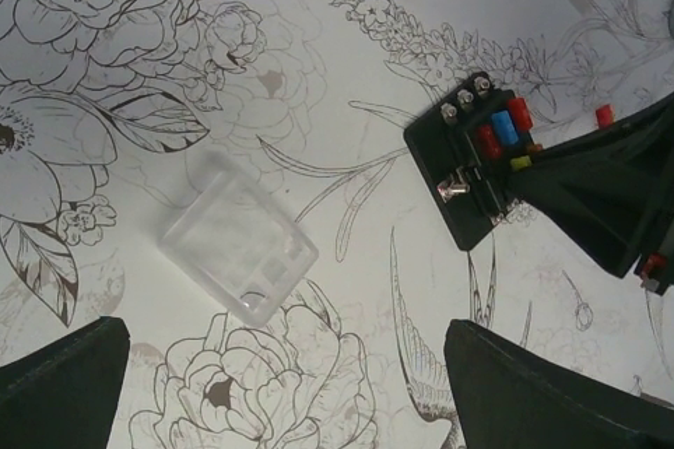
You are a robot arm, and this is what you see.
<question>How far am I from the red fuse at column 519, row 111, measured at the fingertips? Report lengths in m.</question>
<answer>0.232</answer>
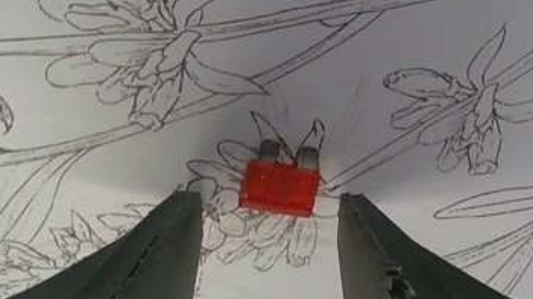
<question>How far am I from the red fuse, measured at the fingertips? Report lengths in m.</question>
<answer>0.008</answer>
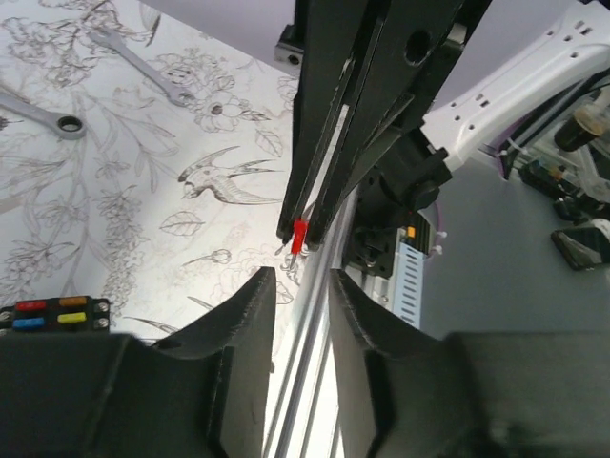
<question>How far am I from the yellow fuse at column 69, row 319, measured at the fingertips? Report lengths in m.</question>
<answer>0.260</answer>
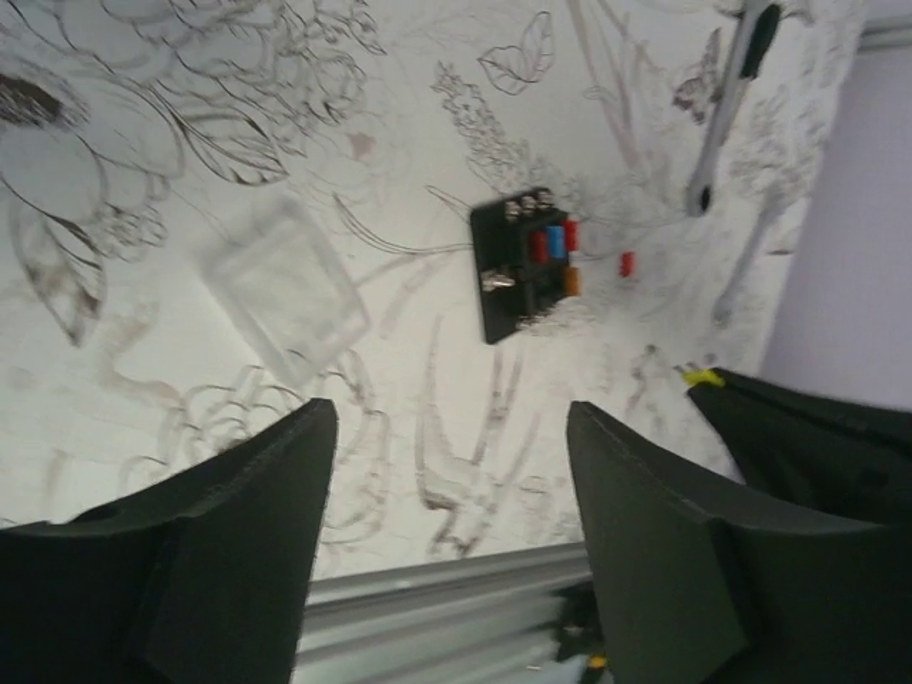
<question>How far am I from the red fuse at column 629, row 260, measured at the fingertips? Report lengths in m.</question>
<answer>0.341</answer>
